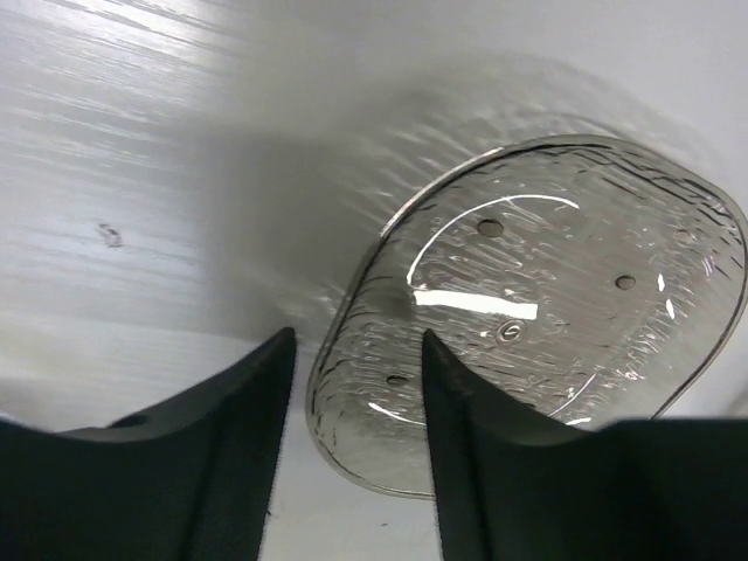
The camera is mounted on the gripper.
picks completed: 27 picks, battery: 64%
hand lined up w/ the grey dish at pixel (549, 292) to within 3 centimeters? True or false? false
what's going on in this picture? two dark gripper fingers are over a clear, rounded plastic-looking item lying on a shiny pale grey surface.
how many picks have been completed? 27 picks have been completed.
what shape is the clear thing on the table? a rounded oval
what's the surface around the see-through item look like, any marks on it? shiny streaks and a small dark smudge
